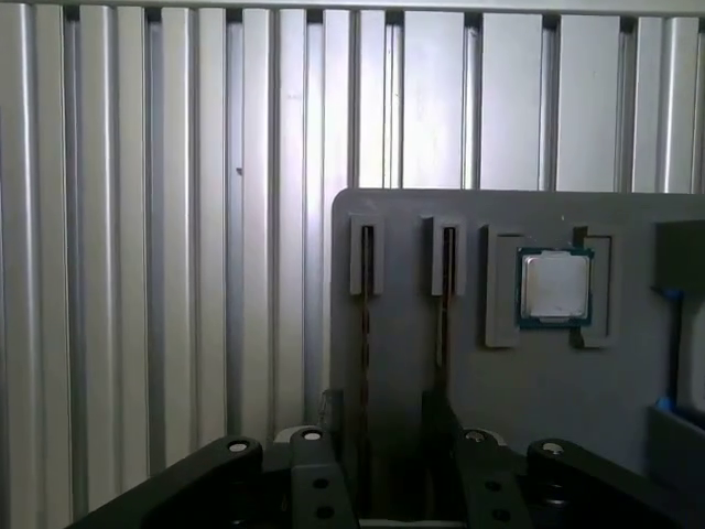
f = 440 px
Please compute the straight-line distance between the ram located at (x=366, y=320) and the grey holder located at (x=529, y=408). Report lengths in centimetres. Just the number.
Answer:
9.4
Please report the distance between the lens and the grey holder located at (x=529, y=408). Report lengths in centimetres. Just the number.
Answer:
21.6
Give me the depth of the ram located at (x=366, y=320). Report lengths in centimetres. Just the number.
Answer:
20.6
